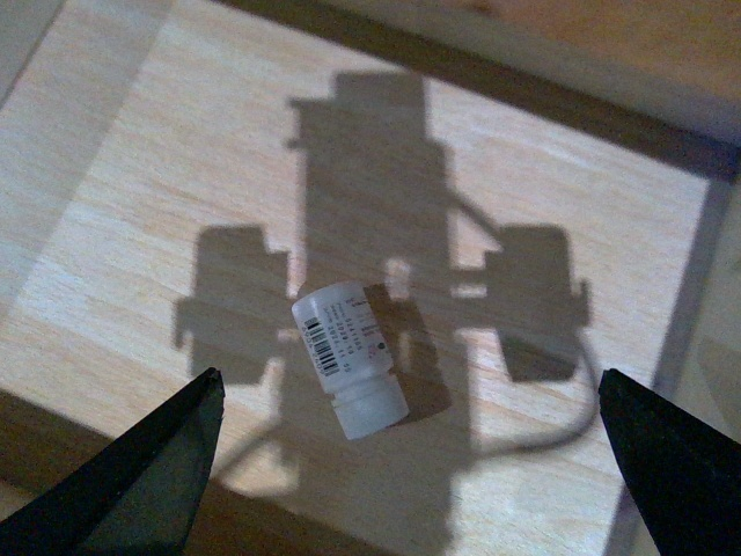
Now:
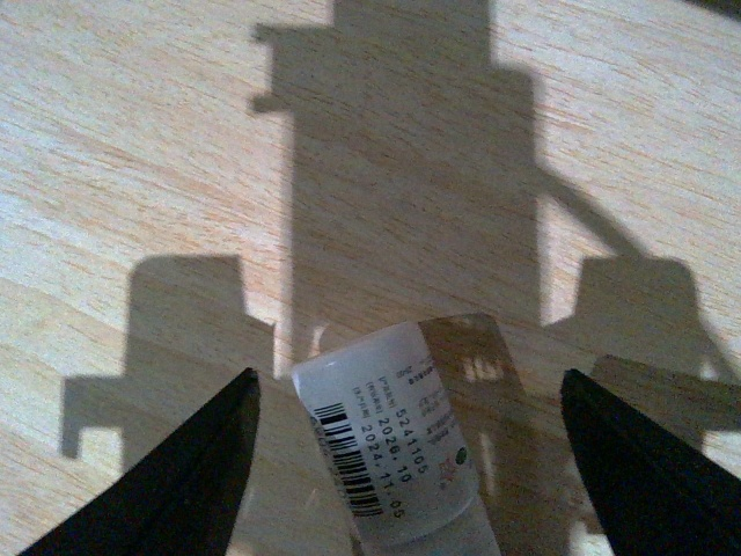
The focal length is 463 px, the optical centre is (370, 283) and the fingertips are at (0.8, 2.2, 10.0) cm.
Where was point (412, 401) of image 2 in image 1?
[354, 315]
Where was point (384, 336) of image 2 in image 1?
[340, 284]
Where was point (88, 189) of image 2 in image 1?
[170, 216]
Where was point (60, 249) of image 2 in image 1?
[153, 251]
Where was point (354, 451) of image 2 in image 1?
[325, 340]
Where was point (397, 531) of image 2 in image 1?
[347, 378]
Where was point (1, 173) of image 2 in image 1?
[118, 208]
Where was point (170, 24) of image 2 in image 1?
[218, 122]
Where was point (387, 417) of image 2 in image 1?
[341, 322]
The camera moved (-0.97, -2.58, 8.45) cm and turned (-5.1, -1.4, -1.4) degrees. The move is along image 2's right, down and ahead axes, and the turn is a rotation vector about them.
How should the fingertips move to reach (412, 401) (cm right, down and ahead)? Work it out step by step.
Match in image 1: (354, 315)
Lens distortion: small
Without the rotation = (354, 315) rotated by (5.1, 1.4, 1.4) degrees = (365, 273)
Parallax in y = 273 - 401 = -128 px
Pixels from centre = 273 - 283 = -10 px
Depth = (focal length · move down - pixels from centre · move ahead) / parallax = (463 · (-2.58) - (-10) · 8.45) / (-128) = (-1194.54 - (-84.5)) / (-128) = -1110.04 / (-128) = 8.7 cm
Right of the camera = (x - centre x) · depth / focal length = (412 - 370) · 8.7 / 463 = 0.8 cm
Down from the camera = (y - centre y) · depth / focal length = (401 - 283) · 8.7 / 463 = 2.2 cm
Offset = (right, down, depth) - fingertips = (0.8, 2.2, 8.7) - (0.8, 2.2, 10.0) = (0.0, 0.0, -1.3) cm
Between the fingers? yes
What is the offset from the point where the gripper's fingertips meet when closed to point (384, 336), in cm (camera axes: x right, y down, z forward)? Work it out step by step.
Match in image 1: (340, 284)
Lens distortion: small
Without the rotation = (340, 284) rotated by (5.1, 1.4, 1.4) degrees = (352, 242)
Parallax in y = 242 - 336 = -94 px
Pixels from centre = 242 - 283 = -41 px
Depth = (focal length · move down - pixels from centre · move ahead) / parallax = (463 · (-2.58) - (-41) · 8.45) / (-94) = (-1194.54 - (-346.45)) / (-94) = -848.09 / (-94) = 9.0 cm
Right of the camera = (x - centre x) · depth / focal length = (384 - 370) · 9.0 / 463 = 0.3 cm
Down from the camera = (y - centre y) · depth / focal length = (336 - 283) · 9.0 / 463 = 1.0 cm
Offset = (right, down, depth) - fingertips = (0.3, 1.0, 9.0) - (0.8, 2.2, 10.0) = (-0.5, -1.2, -1.0) cm
Between the fingers? maybe
